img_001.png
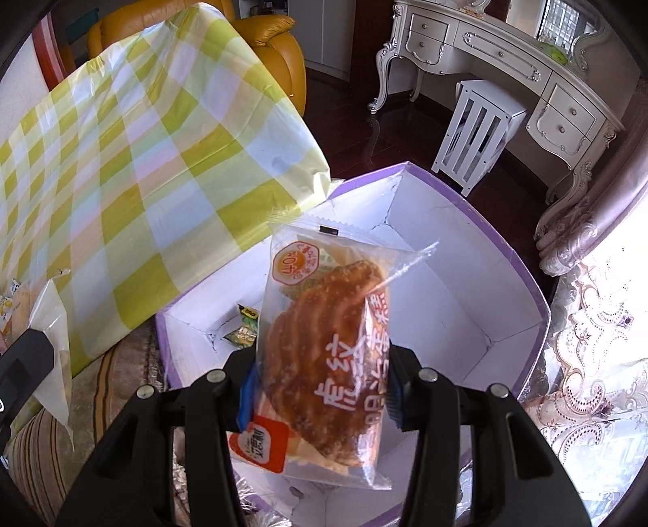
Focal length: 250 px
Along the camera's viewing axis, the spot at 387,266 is 9.8cm out.
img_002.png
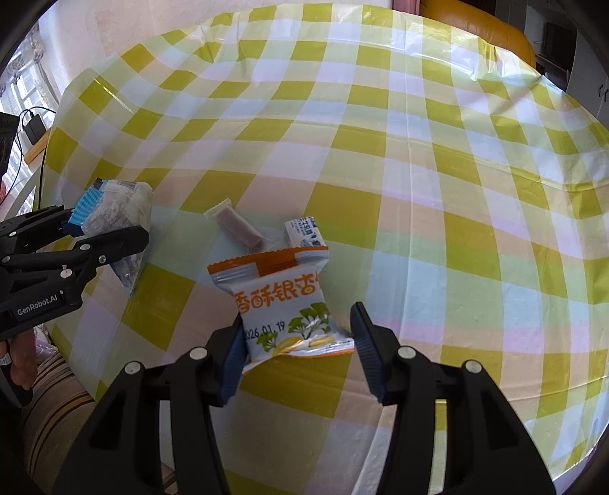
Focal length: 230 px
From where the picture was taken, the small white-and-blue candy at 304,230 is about 15.0cm away.
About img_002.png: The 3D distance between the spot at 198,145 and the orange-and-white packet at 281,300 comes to 24.4cm.
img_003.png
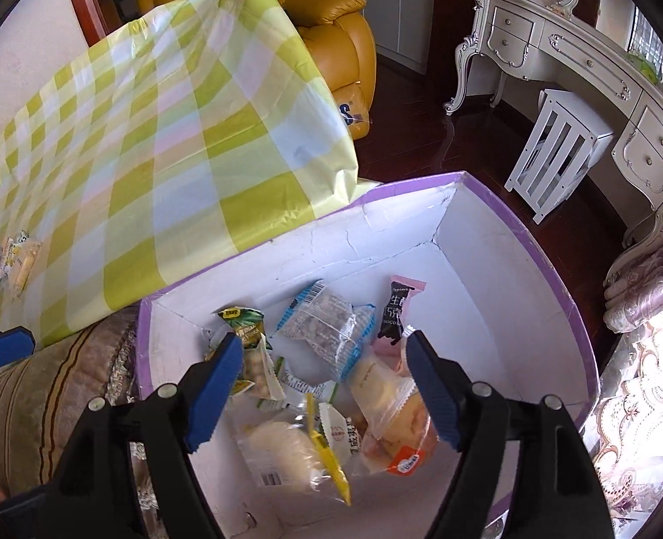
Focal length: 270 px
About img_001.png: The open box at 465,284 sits 27.8cm from the camera.
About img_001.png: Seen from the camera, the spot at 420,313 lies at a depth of 29.2cm.
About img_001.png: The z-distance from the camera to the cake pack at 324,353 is 8.0cm.
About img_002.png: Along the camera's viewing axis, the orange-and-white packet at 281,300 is 9.9cm out.
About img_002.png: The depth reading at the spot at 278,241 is 16.4cm.
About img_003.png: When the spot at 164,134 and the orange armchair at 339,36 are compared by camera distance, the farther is the orange armchair at 339,36.
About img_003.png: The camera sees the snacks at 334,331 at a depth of 23.2cm.
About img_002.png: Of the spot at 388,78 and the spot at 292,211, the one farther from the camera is the spot at 388,78.
